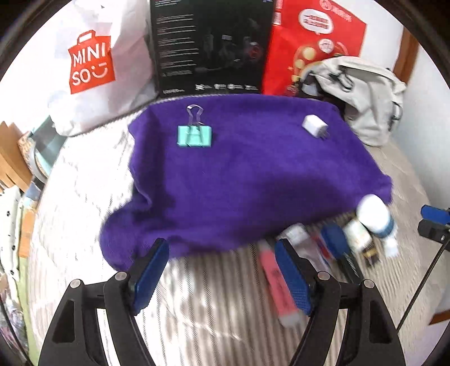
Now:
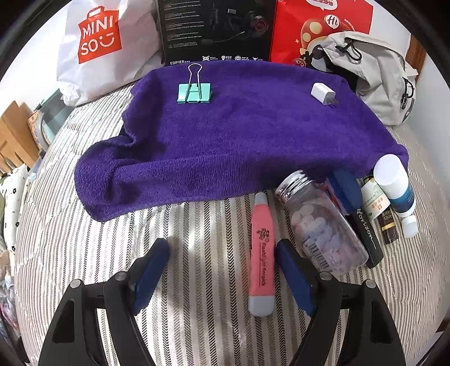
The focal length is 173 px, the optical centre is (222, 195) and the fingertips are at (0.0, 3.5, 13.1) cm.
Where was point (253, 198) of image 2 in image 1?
[257, 244]
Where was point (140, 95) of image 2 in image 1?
[143, 144]
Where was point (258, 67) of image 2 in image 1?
[254, 102]
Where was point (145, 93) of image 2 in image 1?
[147, 139]
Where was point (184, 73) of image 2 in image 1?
[181, 111]
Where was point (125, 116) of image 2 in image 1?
[133, 172]
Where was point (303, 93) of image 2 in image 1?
[296, 127]
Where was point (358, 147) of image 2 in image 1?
[346, 182]
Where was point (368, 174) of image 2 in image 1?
[354, 211]
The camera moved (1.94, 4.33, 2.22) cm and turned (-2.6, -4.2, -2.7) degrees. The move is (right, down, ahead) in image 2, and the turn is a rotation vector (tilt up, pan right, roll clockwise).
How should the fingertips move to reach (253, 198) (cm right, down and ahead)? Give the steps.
Match in image 1: (257, 244)
Lens distortion: too large to triangulate
Estimated depth ≈ 13.8 cm
Right of the camera = (x − centre x) × depth / focal length = (253 − 222) × 13.8 / 173 = 2.5 cm
Down from the camera = (y − centre y) × depth / focal length = (198 − 195) × 13.8 / 173 = 0.2 cm
From the fingertips = (right, down, depth) − fingertips = (2.5, 0.2, 13.8) − (0.0, 3.5, 13.1) = (2.5, -3.3, 0.7) cm
Is that point where the fingertips would close? no
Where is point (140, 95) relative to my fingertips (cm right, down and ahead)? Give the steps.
Match in image 1: (143, 144)
Lens distortion: too large to triangulate
Estimated depth ≈ 16.5 cm
Right of the camera ≈ -9.8 cm
Down from the camera ≈ -11.9 cm
From the fingertips = (right, down, depth) − fingertips = (-9.8, -11.9, 16.5) − (0.0, 3.5, 13.1) = (-9.8, -15.4, 3.4) cm
Is that point where the fingertips would close? no
